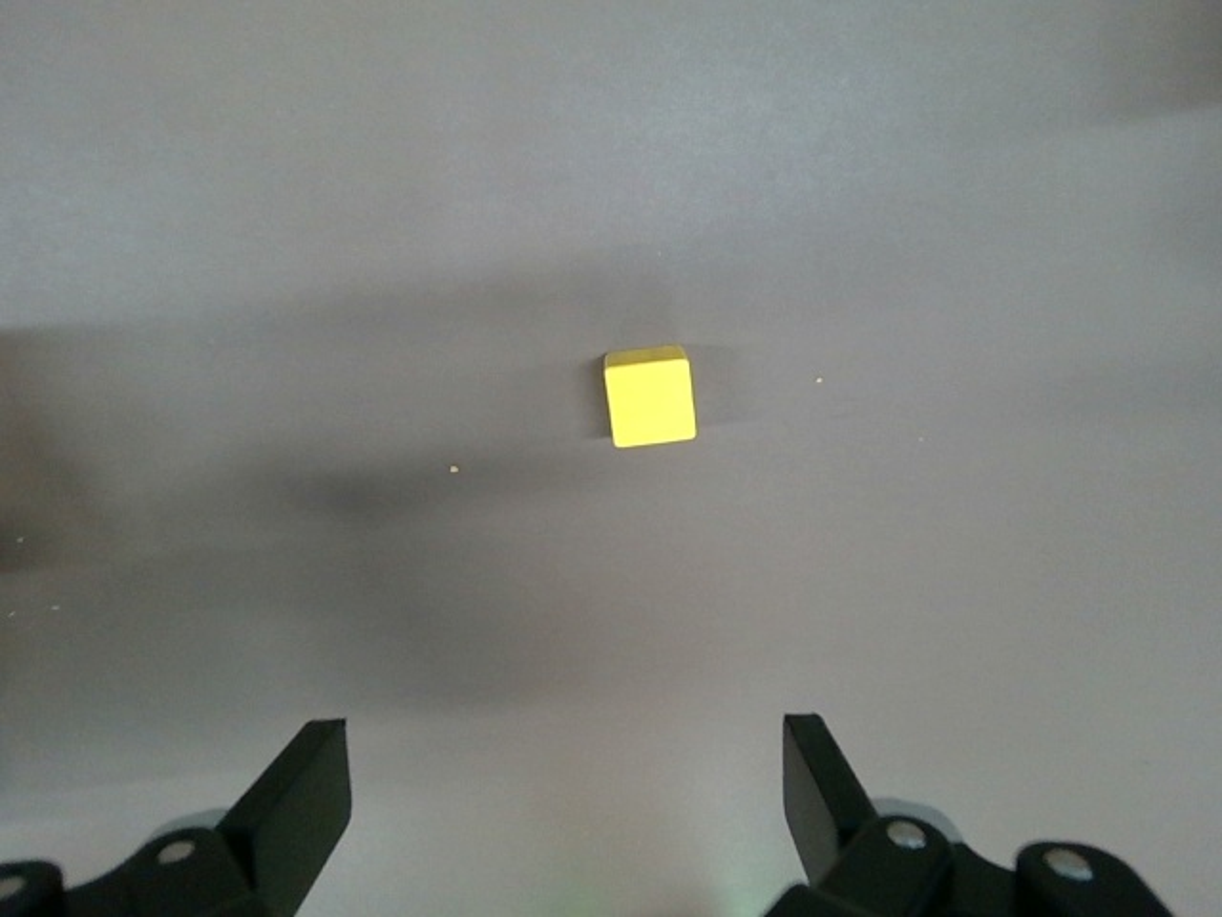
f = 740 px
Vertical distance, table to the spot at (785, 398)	0.000 meters
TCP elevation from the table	0.329 meters
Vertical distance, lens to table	0.464 meters
